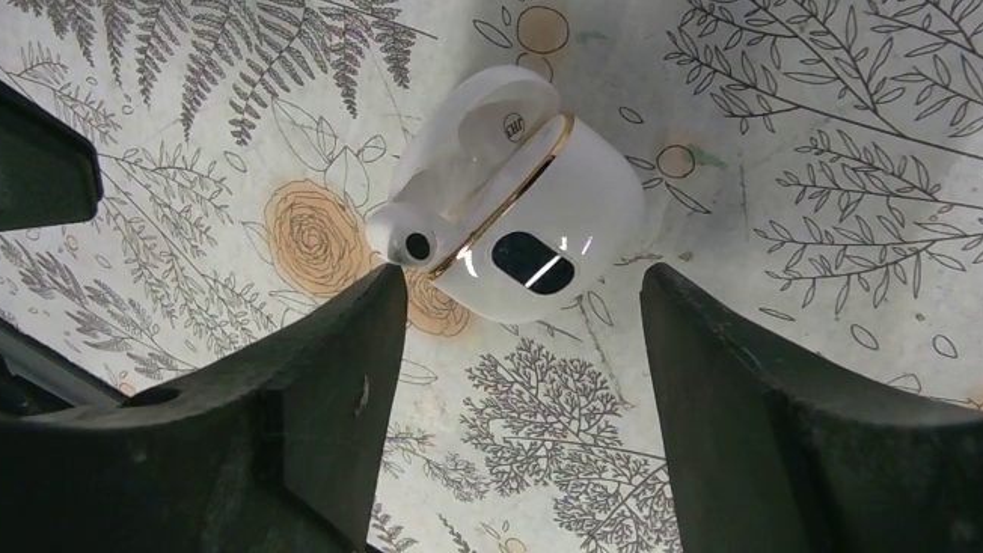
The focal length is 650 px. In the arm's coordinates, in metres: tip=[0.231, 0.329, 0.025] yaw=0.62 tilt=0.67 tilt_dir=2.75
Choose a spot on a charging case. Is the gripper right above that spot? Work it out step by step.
Charging case: pixel (508, 214)
Going straight down, the gripper lands at: (522, 278)
Offset right in the image ≈ 0.001 m
Offset up in the image ≈ 0.019 m
Image right, in the arm's axes = (cos(yaw), sin(yaw)) = (cos(0.62), sin(0.62)) = (0.814, 0.581)
Image up, in the arm's axes = (-sin(yaw), cos(yaw)) = (-0.581, 0.814)
Move = offset right · image right + offset up · image up = 0.001 · (0.814, 0.581) + 0.019 · (-0.581, 0.814) = (-0.010, 0.016) m
New position = tip + move = (0.231, 0.329) + (-0.010, 0.016) = (0.221, 0.345) m
Distance to move = √((-0.010)² + 0.016²) = 0.019 m
Lined up (within 0.02 m)? 0.019 < 0.02, so yes
